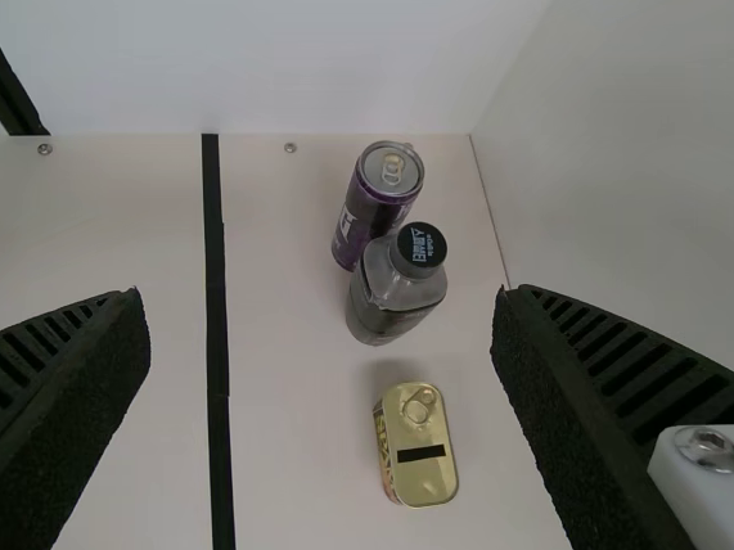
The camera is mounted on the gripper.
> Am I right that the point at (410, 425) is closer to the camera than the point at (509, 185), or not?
Yes.
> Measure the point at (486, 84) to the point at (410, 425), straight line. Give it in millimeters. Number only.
374
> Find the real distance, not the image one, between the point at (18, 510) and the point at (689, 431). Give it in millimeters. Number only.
89
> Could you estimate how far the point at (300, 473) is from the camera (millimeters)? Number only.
445
